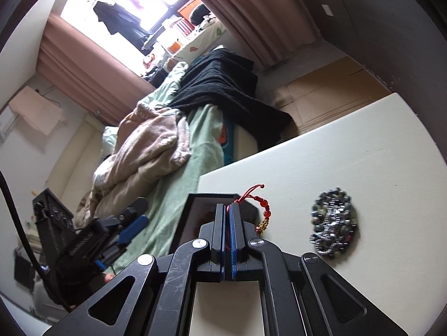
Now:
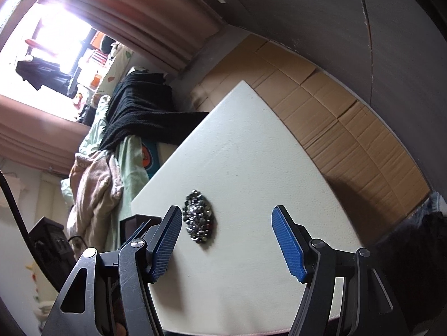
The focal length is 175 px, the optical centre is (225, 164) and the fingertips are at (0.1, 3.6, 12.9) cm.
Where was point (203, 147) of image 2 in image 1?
[346, 142]
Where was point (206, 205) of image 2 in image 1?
[352, 212]
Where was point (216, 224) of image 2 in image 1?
[358, 239]
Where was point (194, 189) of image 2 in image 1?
[336, 187]
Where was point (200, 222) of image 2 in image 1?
[340, 231]
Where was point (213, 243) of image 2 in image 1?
[345, 261]
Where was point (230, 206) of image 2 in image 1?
[385, 220]
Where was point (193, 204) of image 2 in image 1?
[334, 205]
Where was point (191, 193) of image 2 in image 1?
[331, 190]
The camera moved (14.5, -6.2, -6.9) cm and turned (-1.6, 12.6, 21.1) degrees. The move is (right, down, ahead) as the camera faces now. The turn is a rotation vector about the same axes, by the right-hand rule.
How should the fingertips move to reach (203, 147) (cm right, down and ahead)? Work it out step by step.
Same point in image 1: (346, 142)
Lens distortion: too large to triangulate
Depth ~ 29.5 cm
Right of the camera = (x - centre x) * depth / focal length = (203 - 225) * 29.5 / 175 = -3.7 cm
Down from the camera = (y - centre y) * depth / focal length = (147 - 164) * 29.5 / 175 = -2.9 cm
From the fingertips = (right, down, depth) - fingertips = (-3.7, -2.9, 29.5) - (0.1, 3.6, 12.9) = (-3.8, -6.5, 16.6) cm
Between the fingers? no
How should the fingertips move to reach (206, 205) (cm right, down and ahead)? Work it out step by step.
Same point in image 1: (352, 212)
Lens distortion: too large to triangulate
Depth ~ 25.9 cm
Right of the camera ~ -2.7 cm
Down from the camera ~ 6.3 cm
From the fingertips = (right, down, depth) - fingertips = (-2.7, 6.3, 25.9) - (0.1, 3.6, 12.9) = (-2.8, 2.7, 13.0) cm
Between the fingers? no
